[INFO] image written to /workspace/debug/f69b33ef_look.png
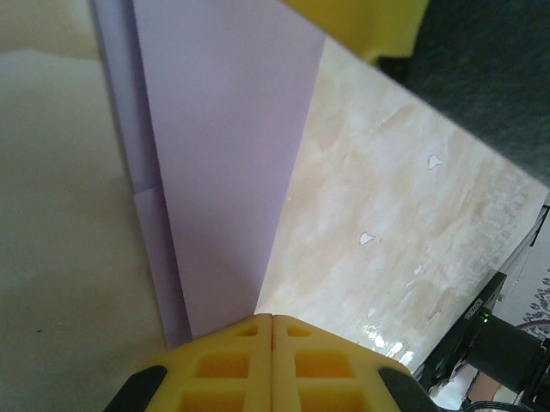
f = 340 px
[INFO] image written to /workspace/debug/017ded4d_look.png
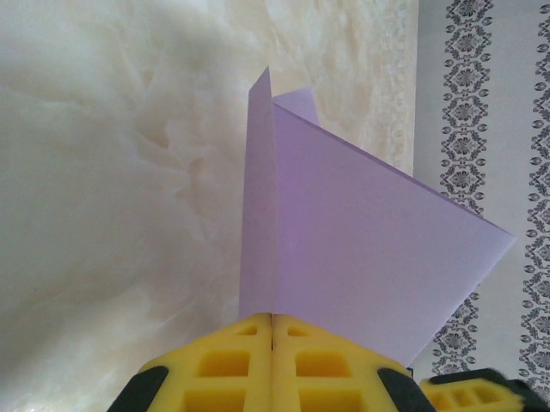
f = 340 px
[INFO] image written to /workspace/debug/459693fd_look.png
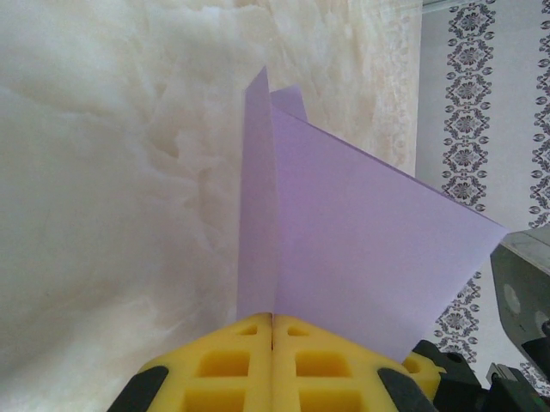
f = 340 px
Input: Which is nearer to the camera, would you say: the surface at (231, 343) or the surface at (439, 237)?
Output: the surface at (231, 343)
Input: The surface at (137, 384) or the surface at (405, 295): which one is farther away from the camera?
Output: the surface at (405, 295)
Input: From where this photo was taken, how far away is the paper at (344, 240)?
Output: 4.0in
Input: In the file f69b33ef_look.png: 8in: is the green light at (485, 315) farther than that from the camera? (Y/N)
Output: Y
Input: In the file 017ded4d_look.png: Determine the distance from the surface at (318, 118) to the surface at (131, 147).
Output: 5.8in
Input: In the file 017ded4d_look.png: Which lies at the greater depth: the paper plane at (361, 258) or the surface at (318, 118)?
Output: the surface at (318, 118)
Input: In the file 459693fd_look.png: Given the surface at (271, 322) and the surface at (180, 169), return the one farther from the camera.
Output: the surface at (180, 169)
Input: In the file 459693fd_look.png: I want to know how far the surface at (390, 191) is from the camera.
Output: 3.9in
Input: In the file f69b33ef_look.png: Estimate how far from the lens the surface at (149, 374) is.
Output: 2.4in
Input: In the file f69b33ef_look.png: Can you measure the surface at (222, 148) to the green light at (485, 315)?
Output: 16.3in
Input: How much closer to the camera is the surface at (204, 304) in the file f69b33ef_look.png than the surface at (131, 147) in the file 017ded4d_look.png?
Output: 0.9in
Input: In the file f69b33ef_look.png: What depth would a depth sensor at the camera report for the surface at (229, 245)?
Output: 3.2in
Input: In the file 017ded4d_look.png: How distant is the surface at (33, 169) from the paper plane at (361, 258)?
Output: 3.5in
